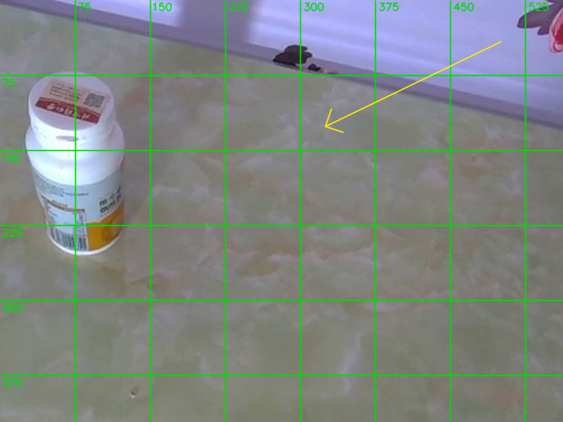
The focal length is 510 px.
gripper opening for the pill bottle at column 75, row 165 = 46 mm
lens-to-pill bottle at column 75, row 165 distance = 250 mm
